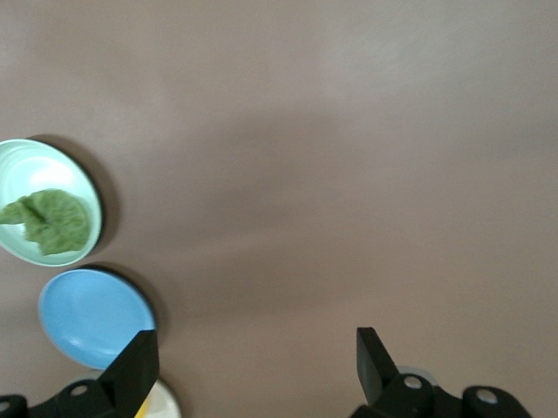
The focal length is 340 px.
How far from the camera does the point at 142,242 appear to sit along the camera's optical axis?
521 mm

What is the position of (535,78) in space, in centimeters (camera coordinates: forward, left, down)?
(38.8, -29.6, -15.3)

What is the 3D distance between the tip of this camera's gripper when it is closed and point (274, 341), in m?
0.420

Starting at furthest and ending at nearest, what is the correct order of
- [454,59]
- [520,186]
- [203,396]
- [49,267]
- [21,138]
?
1. [203,396]
2. [49,267]
3. [21,138]
4. [520,186]
5. [454,59]

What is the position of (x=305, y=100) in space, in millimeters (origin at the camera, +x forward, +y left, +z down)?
(426, -31, -139)

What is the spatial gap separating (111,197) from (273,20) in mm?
337

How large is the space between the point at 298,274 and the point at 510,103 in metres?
0.352

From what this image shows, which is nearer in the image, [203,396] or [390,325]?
[390,325]

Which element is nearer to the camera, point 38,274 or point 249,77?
point 249,77

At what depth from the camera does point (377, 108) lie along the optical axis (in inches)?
16.49

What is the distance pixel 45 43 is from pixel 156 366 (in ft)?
1.591

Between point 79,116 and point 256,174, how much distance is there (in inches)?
10.28

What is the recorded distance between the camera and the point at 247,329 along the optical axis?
0.552 meters

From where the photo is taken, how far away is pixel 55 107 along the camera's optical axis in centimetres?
46.7

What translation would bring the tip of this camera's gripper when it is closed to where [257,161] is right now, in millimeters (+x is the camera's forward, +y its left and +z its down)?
(295, 21, -126)

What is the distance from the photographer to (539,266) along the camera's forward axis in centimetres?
46.0

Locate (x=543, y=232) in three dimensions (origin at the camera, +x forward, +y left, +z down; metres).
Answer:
(0.444, -0.349, 0.029)

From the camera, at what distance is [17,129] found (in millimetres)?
485

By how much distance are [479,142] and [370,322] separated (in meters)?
0.300

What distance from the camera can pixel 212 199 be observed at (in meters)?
0.484

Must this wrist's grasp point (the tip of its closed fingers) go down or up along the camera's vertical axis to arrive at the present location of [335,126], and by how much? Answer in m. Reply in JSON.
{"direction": "up", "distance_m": 0.167}

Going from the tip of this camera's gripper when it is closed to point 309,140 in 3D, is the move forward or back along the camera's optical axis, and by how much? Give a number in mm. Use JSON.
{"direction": "forward", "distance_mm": 278}

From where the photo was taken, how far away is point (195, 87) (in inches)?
17.19

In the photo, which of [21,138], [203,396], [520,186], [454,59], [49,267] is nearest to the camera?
[454,59]

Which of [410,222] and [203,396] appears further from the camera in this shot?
[203,396]

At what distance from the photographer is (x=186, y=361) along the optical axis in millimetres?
590

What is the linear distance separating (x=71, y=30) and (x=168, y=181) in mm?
226
